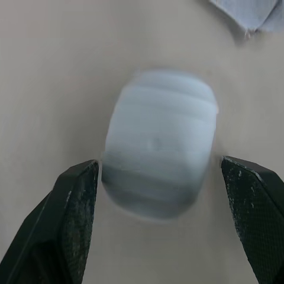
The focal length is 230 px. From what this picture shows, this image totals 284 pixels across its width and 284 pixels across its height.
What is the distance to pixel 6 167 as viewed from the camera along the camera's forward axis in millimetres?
122

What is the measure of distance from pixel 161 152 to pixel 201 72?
0.181ft

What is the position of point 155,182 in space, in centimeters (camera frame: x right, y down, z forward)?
(0.5, 1.5, 8.7)

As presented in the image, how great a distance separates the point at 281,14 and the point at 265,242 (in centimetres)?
10.3

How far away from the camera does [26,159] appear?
0.399 ft

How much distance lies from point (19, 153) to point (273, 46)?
139mm

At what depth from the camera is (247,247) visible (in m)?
0.078

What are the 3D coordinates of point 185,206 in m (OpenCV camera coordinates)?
(0.017, 0.025, 0.091)

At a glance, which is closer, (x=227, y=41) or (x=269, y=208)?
(x=269, y=208)

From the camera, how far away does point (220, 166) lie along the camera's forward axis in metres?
0.107

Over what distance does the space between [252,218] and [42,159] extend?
0.100 meters

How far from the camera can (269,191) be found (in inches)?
2.68

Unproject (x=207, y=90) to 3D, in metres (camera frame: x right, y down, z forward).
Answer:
(0.027, -0.021, 0.095)

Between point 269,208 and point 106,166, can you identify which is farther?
point 106,166

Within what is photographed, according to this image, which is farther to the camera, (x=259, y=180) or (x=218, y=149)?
(x=218, y=149)

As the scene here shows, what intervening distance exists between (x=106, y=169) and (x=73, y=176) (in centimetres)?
1.9

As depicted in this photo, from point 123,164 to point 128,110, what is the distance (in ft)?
0.068

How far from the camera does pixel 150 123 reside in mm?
87

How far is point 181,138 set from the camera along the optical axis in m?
0.086

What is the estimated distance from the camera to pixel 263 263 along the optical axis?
6.9cm

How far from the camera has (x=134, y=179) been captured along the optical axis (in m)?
0.087
